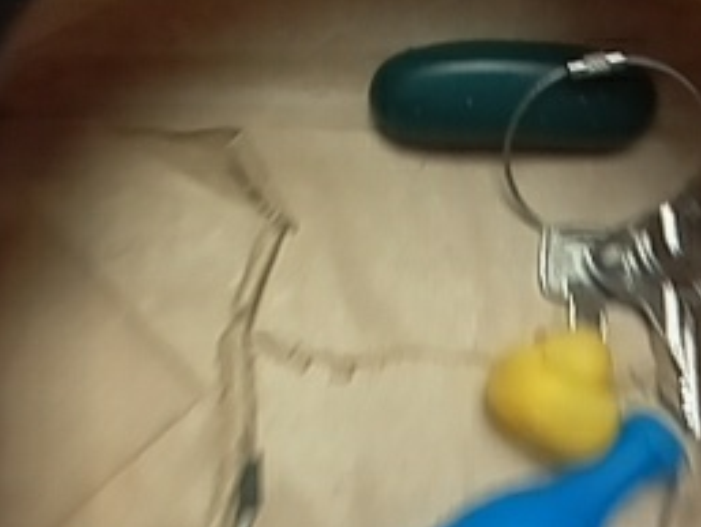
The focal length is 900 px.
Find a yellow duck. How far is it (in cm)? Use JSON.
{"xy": [552, 386], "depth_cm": 21.0}
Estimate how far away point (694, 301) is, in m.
0.227
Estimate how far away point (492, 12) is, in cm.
23.8
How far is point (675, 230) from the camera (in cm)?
23.0
